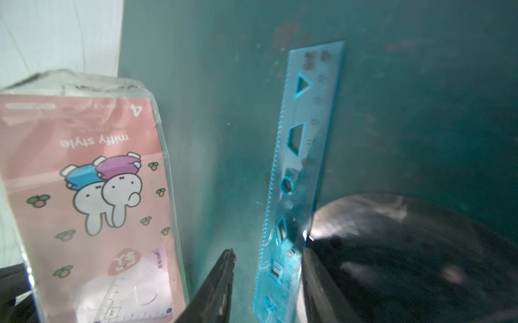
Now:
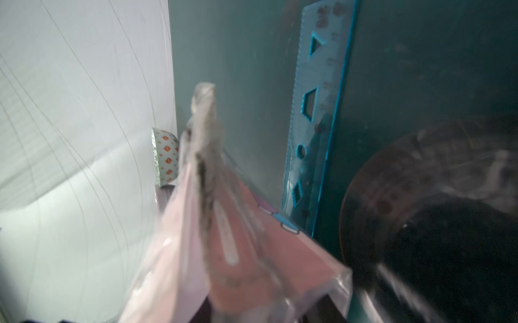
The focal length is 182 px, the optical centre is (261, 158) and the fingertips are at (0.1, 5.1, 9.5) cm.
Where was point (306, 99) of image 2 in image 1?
[292, 134]
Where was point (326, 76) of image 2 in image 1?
[313, 113]
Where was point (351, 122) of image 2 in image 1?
[333, 163]
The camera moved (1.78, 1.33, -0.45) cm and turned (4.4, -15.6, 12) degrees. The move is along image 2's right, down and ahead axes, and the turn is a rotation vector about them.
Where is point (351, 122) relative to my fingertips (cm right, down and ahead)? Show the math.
In image 1: (333, 163)
Lens distortion: small
Without the rotation = (333, 163) rotated by (-4.4, 15.6, -12) degrees = (400, 156)
Shift in x = 400 − 351 = 49 px
Pixels from centre = 400 − 261 = 139 px
Depth = (focal length × move right − pixels from centre × move ahead) ÷ shift = (182 × 1.78 − 139 × (-0.45)) ÷ 49 = (323.96 − (-62.55)) ÷ 49 = 386.51 ÷ 49 = 7.9 cm
Right of the camera = (x − centre x) × depth ÷ focal length = (351 − 261) × 7.9 ÷ 182 = 3.9 cm
Down from the camera = (y − centre y) × depth ÷ focal length = (122 − 158) × 7.9 ÷ 182 = -1.6 cm
Offset = (right, down, depth) − fingertips = (3.9, -1.6, 7.9) − (0.1, 5.1, 9.5) = (3.8, -6.7, -1.6) cm
Would the fingertips close on that exact spot? no
